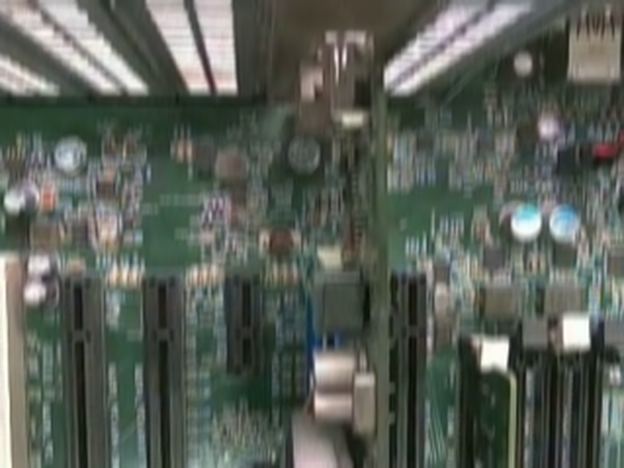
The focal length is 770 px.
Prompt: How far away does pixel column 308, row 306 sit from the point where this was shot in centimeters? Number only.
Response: 19.7

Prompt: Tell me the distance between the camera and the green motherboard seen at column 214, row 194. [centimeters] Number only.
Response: 19.5

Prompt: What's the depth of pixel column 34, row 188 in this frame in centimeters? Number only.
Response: 19.1

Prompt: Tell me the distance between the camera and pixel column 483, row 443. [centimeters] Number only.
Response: 18.5

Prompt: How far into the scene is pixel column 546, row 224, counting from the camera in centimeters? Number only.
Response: 19.5

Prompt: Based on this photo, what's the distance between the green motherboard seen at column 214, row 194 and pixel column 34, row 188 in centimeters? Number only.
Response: 4.5

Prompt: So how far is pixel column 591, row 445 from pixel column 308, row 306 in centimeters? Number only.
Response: 8.3

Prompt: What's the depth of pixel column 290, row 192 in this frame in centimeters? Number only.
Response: 19.6

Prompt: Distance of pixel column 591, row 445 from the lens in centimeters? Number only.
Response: 20.2

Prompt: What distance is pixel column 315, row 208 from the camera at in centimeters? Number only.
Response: 19.7

